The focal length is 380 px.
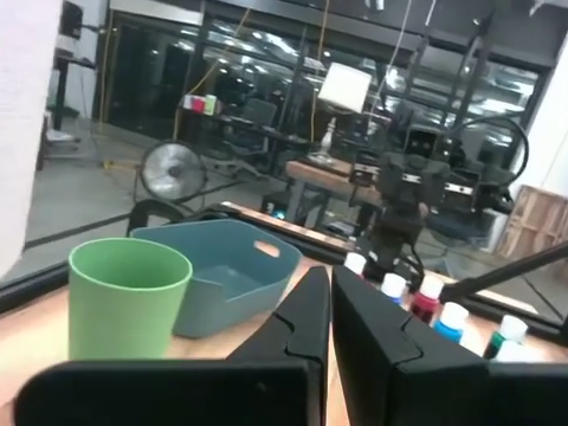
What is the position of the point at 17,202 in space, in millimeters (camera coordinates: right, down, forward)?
(-103, -4, 152)

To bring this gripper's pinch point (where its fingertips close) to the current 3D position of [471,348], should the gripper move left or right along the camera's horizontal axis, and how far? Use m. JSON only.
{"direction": "right", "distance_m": 0.272}

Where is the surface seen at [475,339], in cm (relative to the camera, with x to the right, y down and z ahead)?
(31.0, 20.5, 60.2)

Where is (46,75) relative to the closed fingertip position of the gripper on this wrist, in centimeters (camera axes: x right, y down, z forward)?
(-10.6, -7.3, 4.2)

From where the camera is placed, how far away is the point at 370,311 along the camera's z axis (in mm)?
76

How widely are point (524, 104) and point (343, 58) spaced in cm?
182.5

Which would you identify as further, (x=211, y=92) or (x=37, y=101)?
(x=211, y=92)

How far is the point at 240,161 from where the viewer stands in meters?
4.454

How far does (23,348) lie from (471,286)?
2.230 feet

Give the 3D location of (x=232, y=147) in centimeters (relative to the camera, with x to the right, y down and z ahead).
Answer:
(-58.6, -75.2, 444.4)

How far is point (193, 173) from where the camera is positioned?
135.02 inches

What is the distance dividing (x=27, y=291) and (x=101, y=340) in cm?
19.3

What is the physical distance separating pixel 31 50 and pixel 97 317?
196mm

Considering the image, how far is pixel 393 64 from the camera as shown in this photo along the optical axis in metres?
3.845

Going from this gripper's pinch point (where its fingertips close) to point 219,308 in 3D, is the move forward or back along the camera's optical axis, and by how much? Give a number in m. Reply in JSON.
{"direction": "forward", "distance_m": 0.304}

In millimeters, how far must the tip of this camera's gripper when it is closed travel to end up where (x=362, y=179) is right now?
506

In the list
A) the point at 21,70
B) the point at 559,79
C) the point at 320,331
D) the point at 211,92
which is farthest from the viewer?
the point at 211,92

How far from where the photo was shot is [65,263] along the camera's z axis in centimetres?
46.2

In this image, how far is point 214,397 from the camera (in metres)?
0.035

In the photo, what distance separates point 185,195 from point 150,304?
320.1 centimetres

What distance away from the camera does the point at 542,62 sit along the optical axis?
3.449 m

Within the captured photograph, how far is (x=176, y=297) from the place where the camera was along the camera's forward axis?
29.0cm

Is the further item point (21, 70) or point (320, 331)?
point (21, 70)

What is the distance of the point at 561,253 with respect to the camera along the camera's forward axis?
0.640 meters

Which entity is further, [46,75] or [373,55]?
[373,55]

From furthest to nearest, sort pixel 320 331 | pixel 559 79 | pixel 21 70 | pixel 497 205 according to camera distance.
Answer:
pixel 559 79 → pixel 497 205 → pixel 21 70 → pixel 320 331

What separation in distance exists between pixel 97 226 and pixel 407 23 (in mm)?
3384
